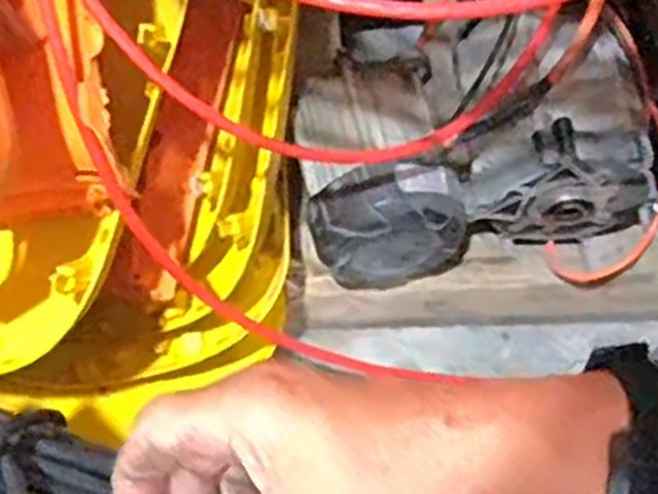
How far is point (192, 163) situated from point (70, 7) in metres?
0.199

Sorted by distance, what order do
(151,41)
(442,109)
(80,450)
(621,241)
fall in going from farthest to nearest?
1. (442,109)
2. (621,241)
3. (151,41)
4. (80,450)

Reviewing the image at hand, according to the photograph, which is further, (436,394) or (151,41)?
(151,41)

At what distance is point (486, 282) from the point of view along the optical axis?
0.820m

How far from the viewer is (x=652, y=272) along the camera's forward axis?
0.810 metres

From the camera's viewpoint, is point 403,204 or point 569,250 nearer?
point 403,204

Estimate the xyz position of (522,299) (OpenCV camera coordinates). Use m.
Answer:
(0.186, 0.051, 0.842)

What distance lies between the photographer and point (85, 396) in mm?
772

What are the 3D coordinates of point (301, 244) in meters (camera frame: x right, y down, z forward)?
(-0.025, -0.002, 0.809)

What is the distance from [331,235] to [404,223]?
0.196 ft

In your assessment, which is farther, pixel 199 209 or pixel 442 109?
pixel 442 109

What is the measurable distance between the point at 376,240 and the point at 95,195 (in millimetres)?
230

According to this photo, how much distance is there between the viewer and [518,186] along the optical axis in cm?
72.8

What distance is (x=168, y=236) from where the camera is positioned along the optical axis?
759mm

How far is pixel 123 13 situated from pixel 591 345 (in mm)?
543

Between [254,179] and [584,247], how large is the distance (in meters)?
0.324

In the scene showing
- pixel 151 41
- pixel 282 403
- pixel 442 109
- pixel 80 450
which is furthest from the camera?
pixel 442 109

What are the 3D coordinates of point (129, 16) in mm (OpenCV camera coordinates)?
(-159, -184, 705)

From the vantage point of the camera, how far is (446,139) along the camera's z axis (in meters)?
0.708

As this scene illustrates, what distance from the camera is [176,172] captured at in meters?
0.743

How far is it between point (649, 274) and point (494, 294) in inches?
5.64

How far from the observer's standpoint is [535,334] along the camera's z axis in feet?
2.909

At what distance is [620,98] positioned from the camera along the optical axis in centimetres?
73.6
